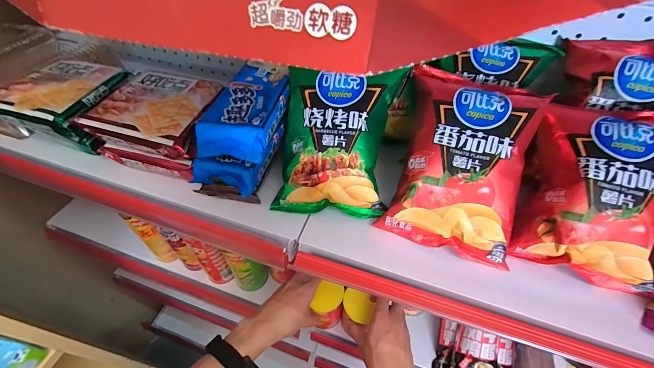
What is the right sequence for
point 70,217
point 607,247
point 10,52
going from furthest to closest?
point 70,217 > point 10,52 > point 607,247

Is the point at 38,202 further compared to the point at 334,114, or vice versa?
the point at 38,202

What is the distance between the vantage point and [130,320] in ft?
3.734

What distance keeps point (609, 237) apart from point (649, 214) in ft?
0.132

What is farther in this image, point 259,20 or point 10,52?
point 10,52

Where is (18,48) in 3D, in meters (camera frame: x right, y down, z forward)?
(-0.535, -0.235, 0.502)

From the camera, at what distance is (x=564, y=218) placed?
0.278m

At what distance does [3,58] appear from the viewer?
0.484 metres

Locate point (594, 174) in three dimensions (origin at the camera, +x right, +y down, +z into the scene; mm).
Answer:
(245, -9, 266)

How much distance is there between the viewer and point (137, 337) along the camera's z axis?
118.1 centimetres

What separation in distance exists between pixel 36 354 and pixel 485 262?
24.08 inches

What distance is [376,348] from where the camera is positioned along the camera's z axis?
40.0 cm

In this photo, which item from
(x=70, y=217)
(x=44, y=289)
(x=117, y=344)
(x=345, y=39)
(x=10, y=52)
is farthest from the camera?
(x=117, y=344)

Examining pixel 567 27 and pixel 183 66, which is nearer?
pixel 567 27

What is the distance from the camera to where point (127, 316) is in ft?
3.690

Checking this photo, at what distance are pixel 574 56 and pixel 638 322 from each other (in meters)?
0.281

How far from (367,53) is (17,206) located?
1.074 meters

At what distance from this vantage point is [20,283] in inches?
35.75

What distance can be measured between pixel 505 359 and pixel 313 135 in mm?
513

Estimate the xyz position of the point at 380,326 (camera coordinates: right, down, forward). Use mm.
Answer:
(77, 205, 416)

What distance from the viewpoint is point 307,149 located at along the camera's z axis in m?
0.319

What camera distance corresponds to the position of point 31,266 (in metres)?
0.895

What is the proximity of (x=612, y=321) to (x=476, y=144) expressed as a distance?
22.3 cm
